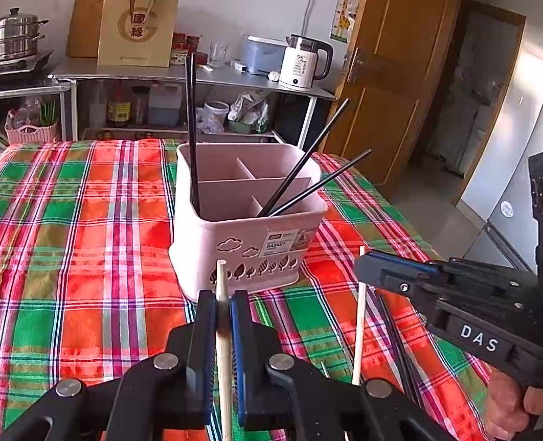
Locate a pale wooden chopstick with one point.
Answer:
[224, 377]

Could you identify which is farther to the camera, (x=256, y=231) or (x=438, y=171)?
(x=438, y=171)

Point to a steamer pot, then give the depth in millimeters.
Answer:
[15, 37], 751 millimeters

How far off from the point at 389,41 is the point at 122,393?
1.681 metres

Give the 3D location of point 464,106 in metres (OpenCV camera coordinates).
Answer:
(2.462, -1.382, 3.212)

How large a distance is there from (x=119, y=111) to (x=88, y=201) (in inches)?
44.23

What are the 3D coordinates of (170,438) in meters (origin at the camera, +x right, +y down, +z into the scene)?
(-0.075, 0.179, 0.201)

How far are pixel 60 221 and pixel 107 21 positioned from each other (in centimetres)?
103.8

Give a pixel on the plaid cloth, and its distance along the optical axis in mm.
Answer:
(40, 270), 281 mm

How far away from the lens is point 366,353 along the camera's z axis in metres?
0.324

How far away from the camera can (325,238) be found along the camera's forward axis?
479 millimetres

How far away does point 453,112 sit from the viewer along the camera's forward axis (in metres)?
3.193

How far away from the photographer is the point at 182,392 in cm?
7.0

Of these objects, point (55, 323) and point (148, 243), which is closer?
point (55, 323)

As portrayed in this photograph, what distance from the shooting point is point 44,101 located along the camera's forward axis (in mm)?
913

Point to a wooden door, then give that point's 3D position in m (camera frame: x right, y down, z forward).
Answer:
[398, 65], at (0.703, -0.808, 1.433)

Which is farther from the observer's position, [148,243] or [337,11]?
[337,11]

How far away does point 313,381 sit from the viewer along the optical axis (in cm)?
7.2

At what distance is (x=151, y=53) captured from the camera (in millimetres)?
1107

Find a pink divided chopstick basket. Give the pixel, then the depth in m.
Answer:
(245, 229), 0.289 m

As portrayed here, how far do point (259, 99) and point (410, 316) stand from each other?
1404 mm

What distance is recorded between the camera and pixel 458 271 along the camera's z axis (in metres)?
0.184
